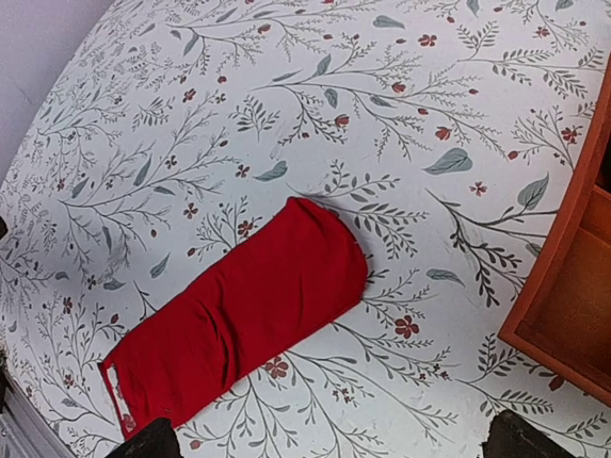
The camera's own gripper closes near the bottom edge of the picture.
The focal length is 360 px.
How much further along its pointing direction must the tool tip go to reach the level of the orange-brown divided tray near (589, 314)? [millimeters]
About 84 millimeters.
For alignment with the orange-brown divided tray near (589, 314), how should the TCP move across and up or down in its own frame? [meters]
Right 0.157 meters, down 0.023 meters.
